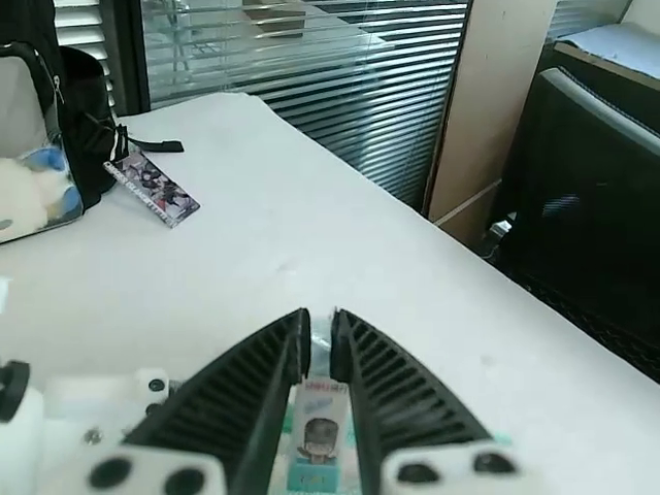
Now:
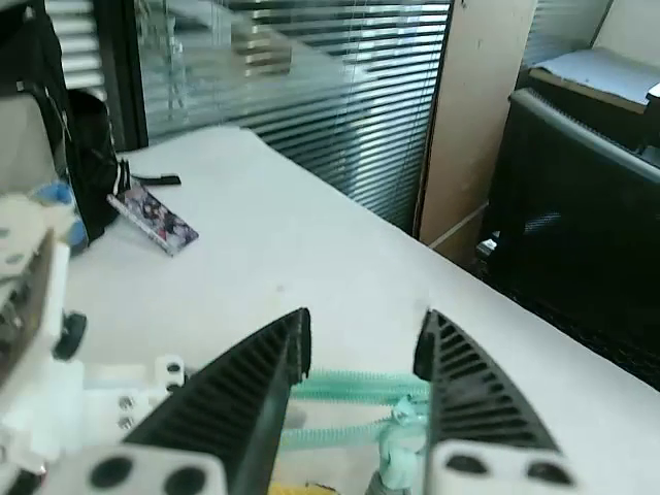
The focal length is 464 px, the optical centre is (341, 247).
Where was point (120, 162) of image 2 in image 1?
[117, 127]
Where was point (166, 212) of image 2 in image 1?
[166, 181]
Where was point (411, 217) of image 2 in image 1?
[423, 189]
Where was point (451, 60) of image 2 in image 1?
[473, 30]
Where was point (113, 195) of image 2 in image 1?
[110, 162]
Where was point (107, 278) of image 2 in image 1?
[101, 250]
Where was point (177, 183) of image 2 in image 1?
[180, 150]
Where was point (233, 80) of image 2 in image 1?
[242, 44]
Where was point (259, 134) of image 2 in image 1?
[266, 101]
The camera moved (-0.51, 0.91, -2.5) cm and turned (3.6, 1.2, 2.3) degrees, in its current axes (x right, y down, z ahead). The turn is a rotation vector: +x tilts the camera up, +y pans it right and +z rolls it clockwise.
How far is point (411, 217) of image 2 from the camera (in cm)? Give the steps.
In image 1: (423, 189)
Lens distortion: small
With the camera's turn undone = (423, 189) rotated by (-3.6, -1.2, -2.3) degrees = (411, 216)
Shift in y = 216 - 217 = -1 px, too small to triangulate
Estimated depth ≈ 153.8 cm
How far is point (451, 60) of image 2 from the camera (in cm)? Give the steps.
In image 1: (473, 30)
Lens distortion: small
With the camera's turn undone = (473, 30) rotated by (-3.6, -1.2, -2.3) degrees = (451, 61)
Shift in y = 61 - 60 = 1 px, too small to triangulate
Estimated depth ≈ 112.9 cm
